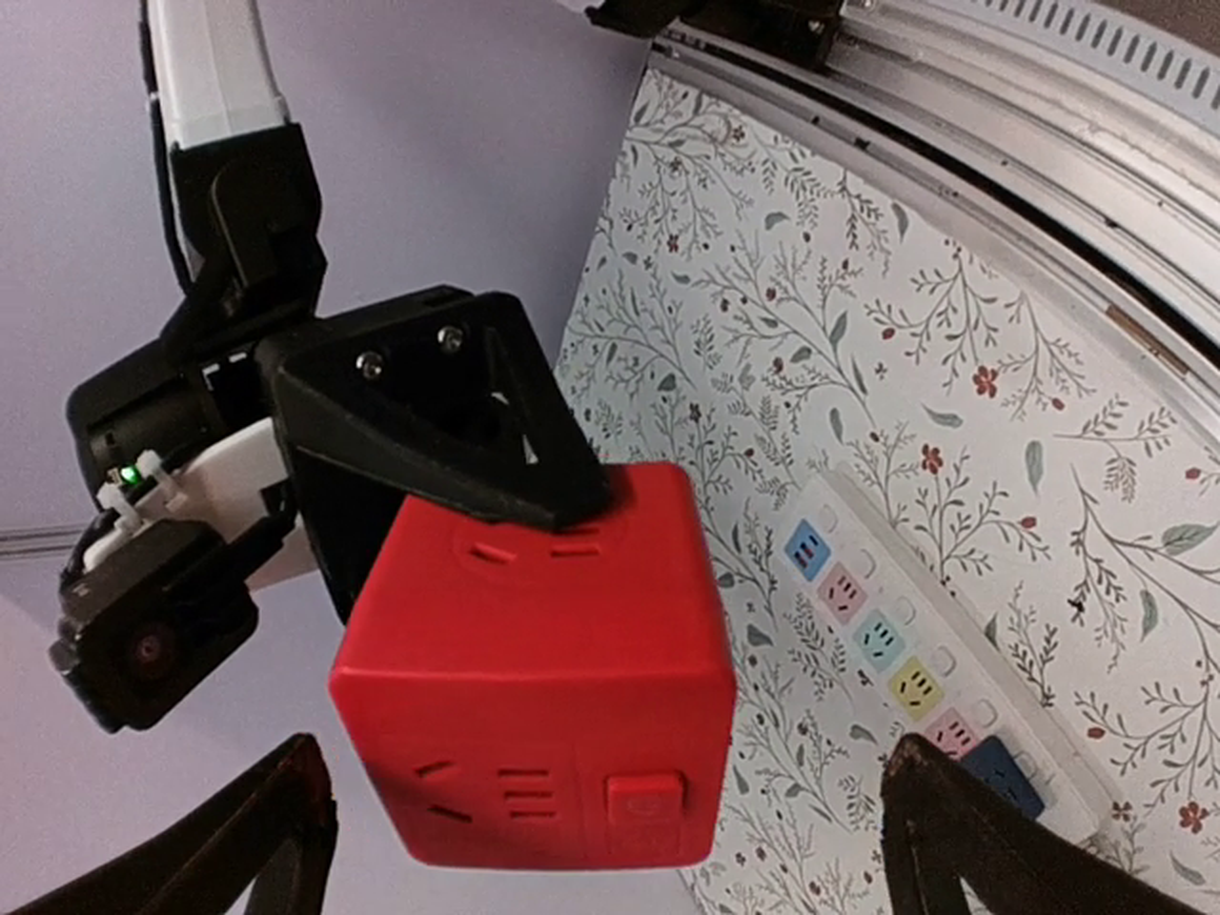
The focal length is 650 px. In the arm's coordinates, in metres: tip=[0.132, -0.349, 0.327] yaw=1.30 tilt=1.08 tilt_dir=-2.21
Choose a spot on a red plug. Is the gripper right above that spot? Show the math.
Red plug: pixel (536, 687)
Spot straight below the gripper: (607, 784)
Offset right in the picture ≈ 0.001 m
Offset up in the picture ≈ 0.021 m
Picture right, in the arm's axes = (cos(yaw), sin(yaw)) = (cos(1.30), sin(1.30)) = (0.267, 0.964)
Picture up, in the arm's axes = (-sin(yaw), cos(yaw)) = (-0.964, 0.267)
Move = offset right * picture right + offset up * picture up = 0.001 * (0.267, 0.964) + 0.021 * (-0.964, 0.267) = (-0.020, 0.007) m
Target = tip + move = (0.132, -0.349) + (-0.020, 0.007) = (0.112, -0.342) m
Distance to move = sqrt((-0.020)^2 + 0.007^2) = 0.021 m
Lined up (within 0.02 m)? 0.021 >= 0.02, so no
